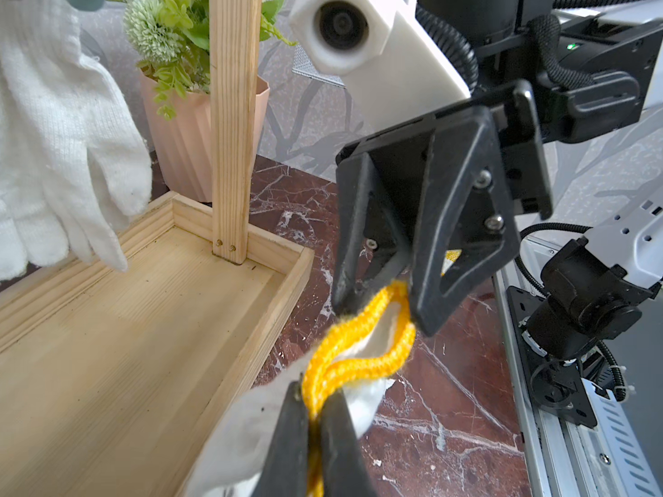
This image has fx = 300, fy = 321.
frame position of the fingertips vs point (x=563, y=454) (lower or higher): higher
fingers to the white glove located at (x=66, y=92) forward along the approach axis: 13.0 centimetres
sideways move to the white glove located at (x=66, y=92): left 14.7 centimetres
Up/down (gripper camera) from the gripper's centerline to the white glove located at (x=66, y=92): up
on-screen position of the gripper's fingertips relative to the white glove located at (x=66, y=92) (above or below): below
